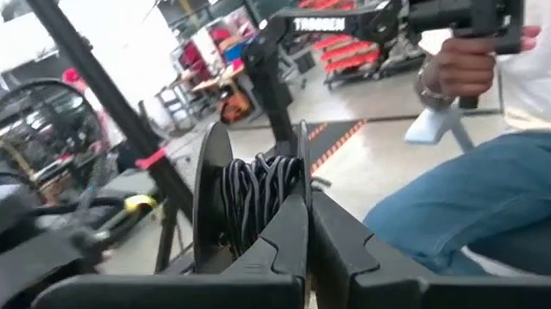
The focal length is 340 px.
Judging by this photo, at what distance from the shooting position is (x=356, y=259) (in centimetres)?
6.4

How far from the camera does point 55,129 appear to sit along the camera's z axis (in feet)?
11.96

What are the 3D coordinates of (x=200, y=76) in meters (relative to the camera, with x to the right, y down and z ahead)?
(-1.254, -1.308, 5.638)

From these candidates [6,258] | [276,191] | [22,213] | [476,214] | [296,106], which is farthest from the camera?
[296,106]

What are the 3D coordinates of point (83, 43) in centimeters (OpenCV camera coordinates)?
(-32.2, -18.7, 56.2)

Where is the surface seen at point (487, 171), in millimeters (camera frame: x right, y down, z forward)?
(456, 36, 715)

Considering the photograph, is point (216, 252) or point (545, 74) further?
point (545, 74)

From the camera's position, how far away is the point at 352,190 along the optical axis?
7.160ft

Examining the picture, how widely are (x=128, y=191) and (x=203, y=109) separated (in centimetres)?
489.9

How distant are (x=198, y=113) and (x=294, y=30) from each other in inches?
211.39

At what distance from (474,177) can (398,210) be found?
0.577ft

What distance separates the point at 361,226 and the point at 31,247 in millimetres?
213

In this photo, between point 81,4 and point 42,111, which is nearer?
point 42,111

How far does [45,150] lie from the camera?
3.48 metres

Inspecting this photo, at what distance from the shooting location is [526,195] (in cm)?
69.5

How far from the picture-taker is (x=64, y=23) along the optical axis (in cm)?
54.3

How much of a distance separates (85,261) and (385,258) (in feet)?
0.68

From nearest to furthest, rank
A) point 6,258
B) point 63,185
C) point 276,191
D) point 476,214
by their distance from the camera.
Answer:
point 276,191 < point 6,258 < point 476,214 < point 63,185

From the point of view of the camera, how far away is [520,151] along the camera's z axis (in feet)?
2.37

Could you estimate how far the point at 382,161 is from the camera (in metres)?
2.30

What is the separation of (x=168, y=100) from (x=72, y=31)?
5.25 metres

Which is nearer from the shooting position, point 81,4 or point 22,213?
point 22,213

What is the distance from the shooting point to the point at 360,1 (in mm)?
3316
